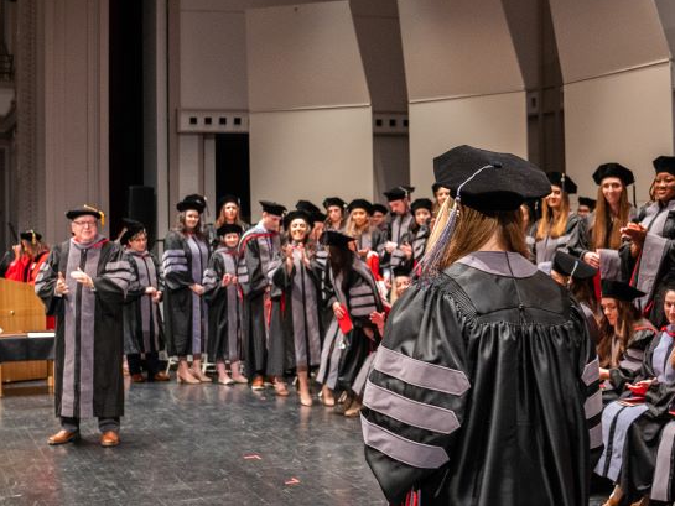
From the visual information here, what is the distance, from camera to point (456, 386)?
213cm

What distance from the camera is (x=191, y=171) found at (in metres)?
14.7

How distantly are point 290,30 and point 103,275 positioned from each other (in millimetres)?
6358

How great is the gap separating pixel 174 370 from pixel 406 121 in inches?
206

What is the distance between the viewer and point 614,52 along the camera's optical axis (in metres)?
9.54

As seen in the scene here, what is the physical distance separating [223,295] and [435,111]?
335cm

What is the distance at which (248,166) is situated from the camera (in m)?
15.3

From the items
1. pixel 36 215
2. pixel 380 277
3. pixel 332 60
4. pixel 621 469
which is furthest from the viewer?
pixel 36 215

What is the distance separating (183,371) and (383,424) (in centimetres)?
915

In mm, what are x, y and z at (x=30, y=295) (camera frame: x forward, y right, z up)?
(10573, -3061, -423)

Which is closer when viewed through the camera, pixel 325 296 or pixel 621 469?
pixel 621 469

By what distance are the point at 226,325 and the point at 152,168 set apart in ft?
16.8

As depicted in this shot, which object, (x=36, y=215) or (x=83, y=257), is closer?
(x=83, y=257)

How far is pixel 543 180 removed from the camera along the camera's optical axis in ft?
7.22

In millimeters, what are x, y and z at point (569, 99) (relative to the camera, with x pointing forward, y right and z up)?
(10222, 2374, 1576)

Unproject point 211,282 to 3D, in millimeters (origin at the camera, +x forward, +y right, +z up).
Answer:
(10697, -1290, -307)

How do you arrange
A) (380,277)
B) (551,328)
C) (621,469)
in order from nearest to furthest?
(551,328), (621,469), (380,277)

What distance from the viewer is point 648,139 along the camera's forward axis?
30.3 ft

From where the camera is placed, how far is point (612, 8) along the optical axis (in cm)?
948

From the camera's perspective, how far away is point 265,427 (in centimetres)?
818

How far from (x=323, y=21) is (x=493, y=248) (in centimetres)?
1105

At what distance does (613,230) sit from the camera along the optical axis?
705 cm

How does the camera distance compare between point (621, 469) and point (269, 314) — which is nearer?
point (621, 469)
